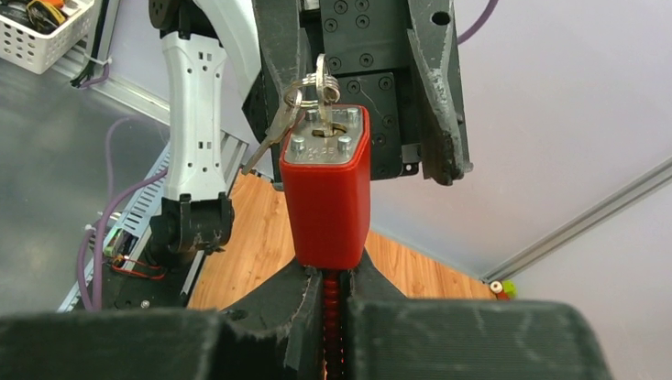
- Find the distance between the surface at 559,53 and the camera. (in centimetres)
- roughly 63.5 centimeters
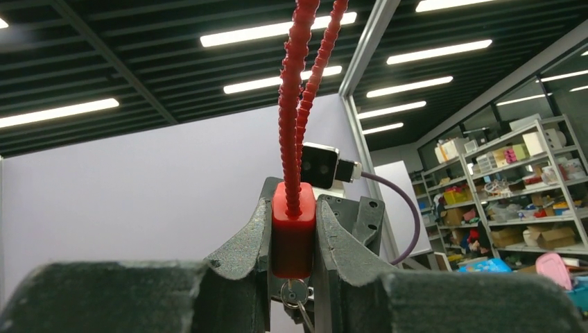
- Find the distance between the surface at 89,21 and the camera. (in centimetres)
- roughly 176.1 centimeters
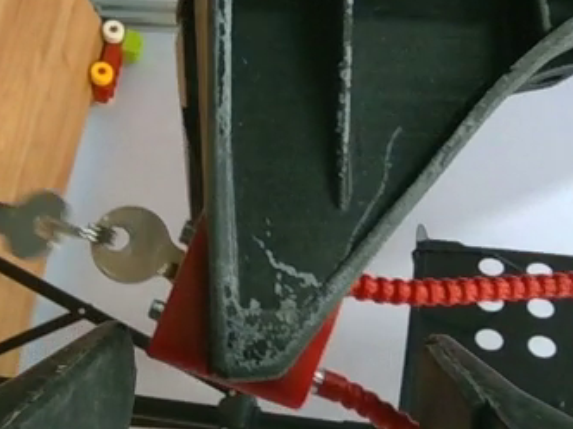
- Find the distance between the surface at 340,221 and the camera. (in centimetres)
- roughly 12.8 centimeters
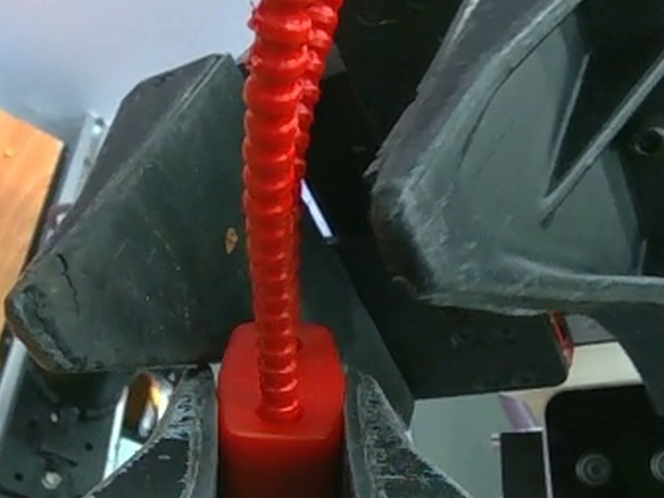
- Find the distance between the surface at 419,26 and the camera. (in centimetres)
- roughly 15.5 centimeters
